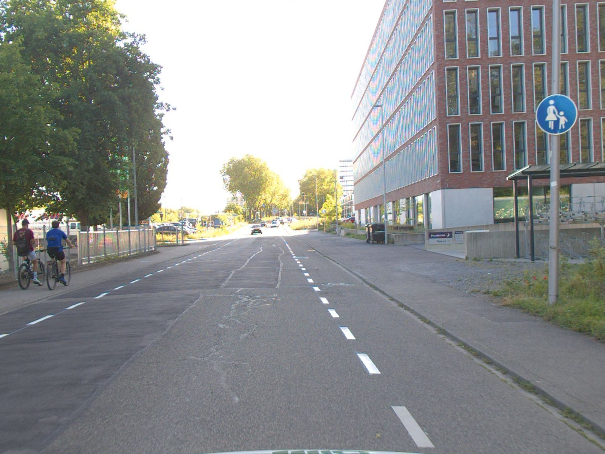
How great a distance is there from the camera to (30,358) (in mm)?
7190

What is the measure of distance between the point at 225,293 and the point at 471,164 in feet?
113

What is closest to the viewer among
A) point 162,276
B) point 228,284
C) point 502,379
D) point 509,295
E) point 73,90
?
point 502,379

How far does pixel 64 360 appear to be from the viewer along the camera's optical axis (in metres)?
6.97

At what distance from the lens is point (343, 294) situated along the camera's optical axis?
13447 mm

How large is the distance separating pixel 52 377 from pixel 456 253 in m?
22.5

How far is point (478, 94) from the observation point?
38585mm

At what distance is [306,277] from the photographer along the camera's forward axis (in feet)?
57.8

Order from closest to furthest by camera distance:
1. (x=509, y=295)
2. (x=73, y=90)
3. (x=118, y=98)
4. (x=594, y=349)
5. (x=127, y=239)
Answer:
(x=594, y=349)
(x=509, y=295)
(x=73, y=90)
(x=118, y=98)
(x=127, y=239)

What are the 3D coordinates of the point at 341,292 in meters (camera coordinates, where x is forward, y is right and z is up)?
(13.77, 0.87, -1.41)

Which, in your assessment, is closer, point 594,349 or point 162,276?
point 594,349

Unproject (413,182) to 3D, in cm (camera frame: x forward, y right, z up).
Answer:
(4798, 867, 333)

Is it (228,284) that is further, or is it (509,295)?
(228,284)

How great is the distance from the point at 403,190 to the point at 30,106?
123ft

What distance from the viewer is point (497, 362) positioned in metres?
7.14

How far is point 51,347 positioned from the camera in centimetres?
789

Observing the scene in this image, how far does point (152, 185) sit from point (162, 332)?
47822 mm

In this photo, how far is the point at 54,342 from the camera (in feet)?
27.3

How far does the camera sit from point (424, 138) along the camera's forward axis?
140 ft

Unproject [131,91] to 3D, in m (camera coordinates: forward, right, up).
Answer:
(25.24, -7.15, 5.36)

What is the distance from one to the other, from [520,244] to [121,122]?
54.1ft

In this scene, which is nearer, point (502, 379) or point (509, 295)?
point (502, 379)

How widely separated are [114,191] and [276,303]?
1986cm
